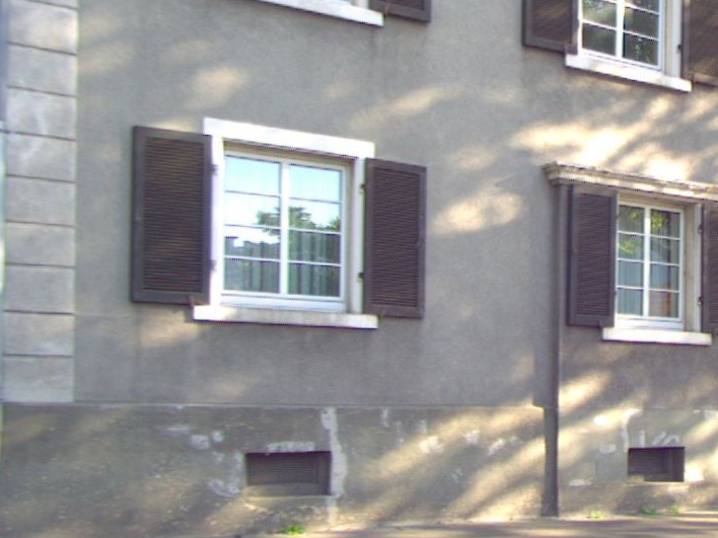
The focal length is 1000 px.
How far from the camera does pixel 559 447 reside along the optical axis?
33.5ft

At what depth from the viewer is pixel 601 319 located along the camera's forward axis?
10467 millimetres

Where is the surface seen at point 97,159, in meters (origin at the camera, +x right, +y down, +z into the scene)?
(-2.11, -0.85, 9.04)

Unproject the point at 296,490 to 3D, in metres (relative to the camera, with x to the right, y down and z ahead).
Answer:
(-0.56, 1.97, 9.34)

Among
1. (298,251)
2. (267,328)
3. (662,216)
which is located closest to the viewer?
(267,328)

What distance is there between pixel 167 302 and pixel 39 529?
2.07 meters

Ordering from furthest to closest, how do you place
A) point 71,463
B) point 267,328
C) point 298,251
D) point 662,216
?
point 662,216
point 298,251
point 267,328
point 71,463

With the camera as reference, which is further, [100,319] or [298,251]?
[298,251]

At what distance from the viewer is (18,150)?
885cm

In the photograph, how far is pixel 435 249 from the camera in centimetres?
1005

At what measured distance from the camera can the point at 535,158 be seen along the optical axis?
10.5 m

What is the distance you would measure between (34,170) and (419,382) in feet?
12.4

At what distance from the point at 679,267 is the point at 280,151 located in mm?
4701

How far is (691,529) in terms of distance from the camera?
876 centimetres

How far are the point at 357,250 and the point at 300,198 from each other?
2.82 ft

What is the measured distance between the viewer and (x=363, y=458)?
375 inches

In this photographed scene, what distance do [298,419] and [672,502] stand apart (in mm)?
4329

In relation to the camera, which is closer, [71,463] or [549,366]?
[71,463]

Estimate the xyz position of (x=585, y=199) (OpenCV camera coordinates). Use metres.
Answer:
(2.41, -0.73, 10.53)

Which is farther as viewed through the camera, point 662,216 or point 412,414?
point 662,216

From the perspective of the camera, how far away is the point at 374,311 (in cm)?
978

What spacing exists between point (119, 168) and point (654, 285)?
19.8ft

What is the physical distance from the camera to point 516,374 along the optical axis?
10228 millimetres
